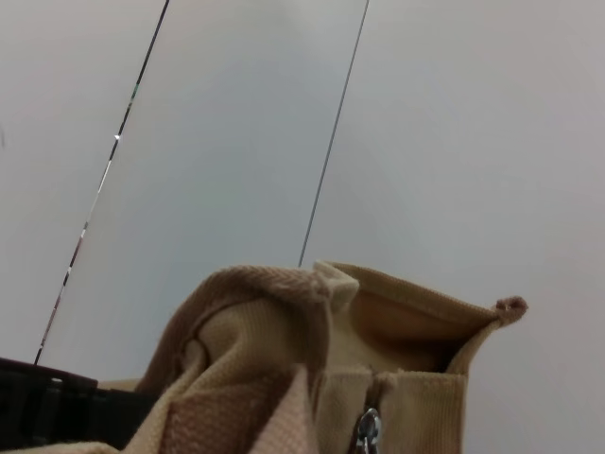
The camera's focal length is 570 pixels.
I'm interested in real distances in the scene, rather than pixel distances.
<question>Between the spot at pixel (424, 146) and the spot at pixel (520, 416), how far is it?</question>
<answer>28.9 centimeters</answer>
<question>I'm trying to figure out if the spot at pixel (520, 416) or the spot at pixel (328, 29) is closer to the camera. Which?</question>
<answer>the spot at pixel (520, 416)</answer>
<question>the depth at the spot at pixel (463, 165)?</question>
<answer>60.0 centimeters</answer>
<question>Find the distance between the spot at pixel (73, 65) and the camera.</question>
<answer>77.6 centimeters</answer>
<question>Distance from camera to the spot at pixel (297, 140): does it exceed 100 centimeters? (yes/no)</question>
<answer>no</answer>
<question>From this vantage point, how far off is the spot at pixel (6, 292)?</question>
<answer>72.7 centimeters</answer>
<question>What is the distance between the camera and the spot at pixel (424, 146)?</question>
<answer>62.8 centimeters</answer>
